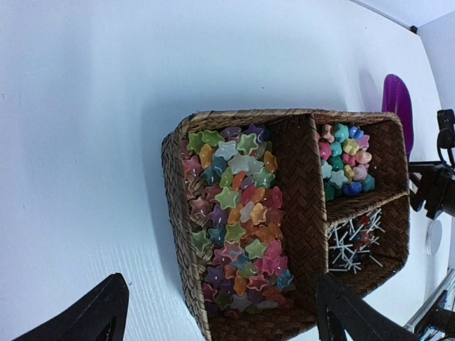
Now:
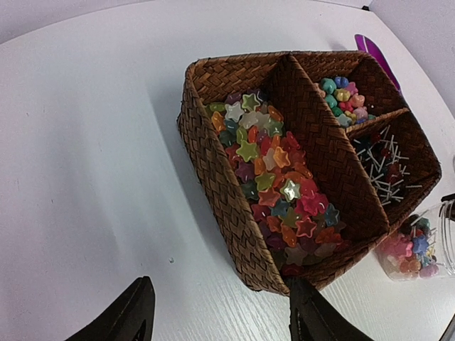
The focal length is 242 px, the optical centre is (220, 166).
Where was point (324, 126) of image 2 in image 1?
[311, 209]
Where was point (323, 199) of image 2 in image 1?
[283, 263]
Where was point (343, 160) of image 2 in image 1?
[314, 247]
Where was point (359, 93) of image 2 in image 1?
[368, 150]
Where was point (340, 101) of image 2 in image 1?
[345, 153]
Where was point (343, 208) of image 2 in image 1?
[297, 276]
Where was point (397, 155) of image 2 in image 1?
[376, 225]
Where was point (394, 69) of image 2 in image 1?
[416, 113]
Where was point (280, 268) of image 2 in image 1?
[222, 309]
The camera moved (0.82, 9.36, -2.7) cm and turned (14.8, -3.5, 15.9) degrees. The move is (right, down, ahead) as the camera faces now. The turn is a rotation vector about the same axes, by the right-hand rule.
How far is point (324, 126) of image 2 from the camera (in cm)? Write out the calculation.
Match in image 1: (311, 209)
Lens distortion: too large to triangulate
Depth ≈ 19.8 cm
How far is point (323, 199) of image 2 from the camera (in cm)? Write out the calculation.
Match in image 1: (283, 263)
Lens distortion: too large to triangulate
Depth ≈ 21.3 cm
